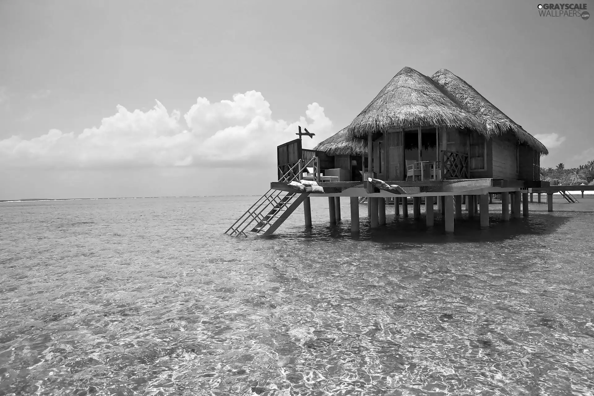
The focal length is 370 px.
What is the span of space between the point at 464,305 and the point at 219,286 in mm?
4446

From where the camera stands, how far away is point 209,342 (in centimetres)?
470

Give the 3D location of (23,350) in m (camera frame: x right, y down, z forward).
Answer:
(-3.36, 1.87, 4.60)

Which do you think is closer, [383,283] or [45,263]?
[383,283]

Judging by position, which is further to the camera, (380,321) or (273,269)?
(273,269)

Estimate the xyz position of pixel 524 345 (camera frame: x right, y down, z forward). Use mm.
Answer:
(2620, 1703, 4316)

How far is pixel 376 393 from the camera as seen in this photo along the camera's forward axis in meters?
3.50

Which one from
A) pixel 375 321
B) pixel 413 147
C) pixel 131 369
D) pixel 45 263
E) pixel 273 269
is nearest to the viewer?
pixel 131 369

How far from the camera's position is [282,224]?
65.2 feet

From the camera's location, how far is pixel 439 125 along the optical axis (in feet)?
40.4

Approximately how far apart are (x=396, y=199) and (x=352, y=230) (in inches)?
361

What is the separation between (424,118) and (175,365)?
10787 millimetres

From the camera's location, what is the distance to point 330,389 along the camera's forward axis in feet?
11.7

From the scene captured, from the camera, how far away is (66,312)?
19.7ft

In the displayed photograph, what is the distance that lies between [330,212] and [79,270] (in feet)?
39.9

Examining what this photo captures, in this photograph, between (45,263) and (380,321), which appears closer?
(380,321)

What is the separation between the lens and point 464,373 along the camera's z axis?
3746 mm

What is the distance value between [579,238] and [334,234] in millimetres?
8152

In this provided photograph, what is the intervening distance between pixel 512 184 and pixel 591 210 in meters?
15.3

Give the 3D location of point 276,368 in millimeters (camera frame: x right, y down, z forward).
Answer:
(-220, 1823, 4008)

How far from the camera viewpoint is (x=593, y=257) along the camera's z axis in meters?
9.15

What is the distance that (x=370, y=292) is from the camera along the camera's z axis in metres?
6.55

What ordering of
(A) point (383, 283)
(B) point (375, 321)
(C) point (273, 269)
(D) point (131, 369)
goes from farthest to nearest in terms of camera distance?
(C) point (273, 269), (A) point (383, 283), (B) point (375, 321), (D) point (131, 369)
